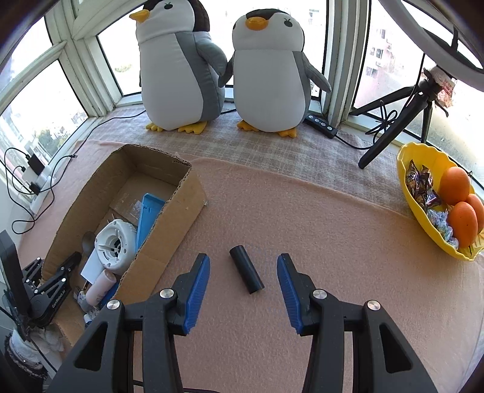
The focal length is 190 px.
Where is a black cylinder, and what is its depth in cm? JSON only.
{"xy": [246, 273], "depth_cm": 18.0}
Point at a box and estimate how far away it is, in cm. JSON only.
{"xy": [184, 209], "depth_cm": 19.4}
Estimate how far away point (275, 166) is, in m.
0.262
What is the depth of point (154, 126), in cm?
34.6
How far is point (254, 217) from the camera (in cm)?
22.3
